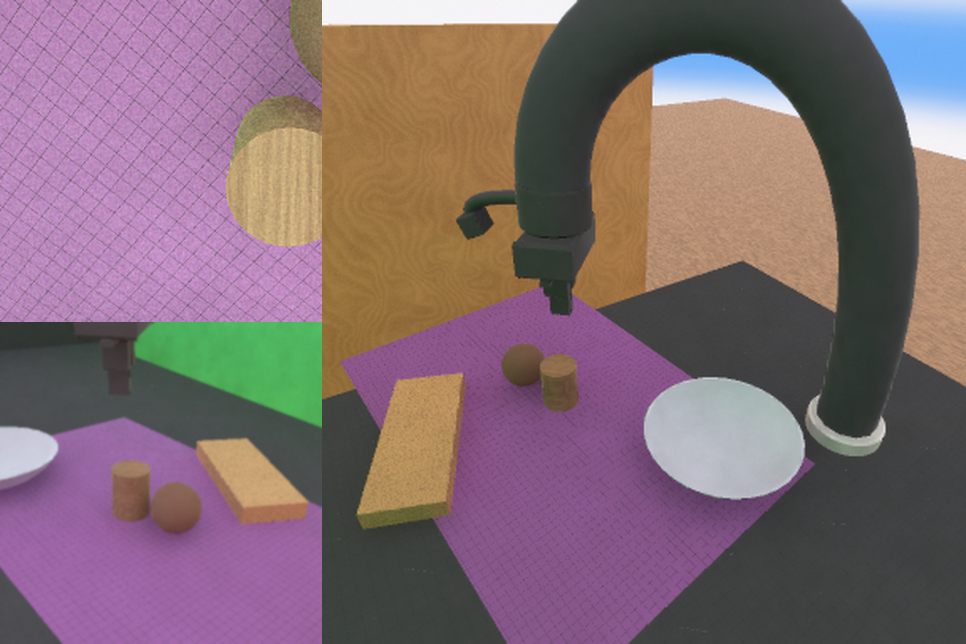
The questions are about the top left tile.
The cylinder @ (x=287, y=173) is at a depth of 6.9 inches.
Between the spot at (x=214, y=83) and the spot at (x=48, y=229), the one lying at greater depth is the spot at (x=48, y=229).
The spot at (x=7, y=227) has a depth from the camera of 10.7 inches.
The picture puts the spot at (x=311, y=251) at a depth of 9.6 inches.
In camera coordinates, the spot at (x=308, y=265) has a depth of 9.7 inches.
The direct distance between the cylinder @ (x=287, y=173) and the spot at (x=7, y=227) works out to 6.1 inches.
Going straight from the spot at (x=48, y=229) to the spot at (x=308, y=265) covers 5.1 inches.
